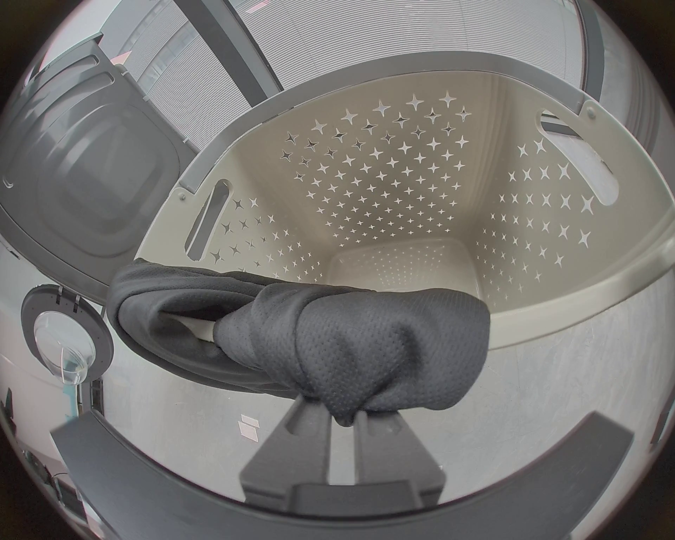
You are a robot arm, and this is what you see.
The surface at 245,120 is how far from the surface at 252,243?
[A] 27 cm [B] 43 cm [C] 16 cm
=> C
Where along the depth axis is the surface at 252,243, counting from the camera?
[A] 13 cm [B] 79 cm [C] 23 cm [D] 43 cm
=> C
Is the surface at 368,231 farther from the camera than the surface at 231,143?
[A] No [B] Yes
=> B
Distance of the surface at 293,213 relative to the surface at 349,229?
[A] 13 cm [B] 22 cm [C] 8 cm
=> A
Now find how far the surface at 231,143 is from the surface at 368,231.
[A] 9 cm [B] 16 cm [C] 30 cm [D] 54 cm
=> C
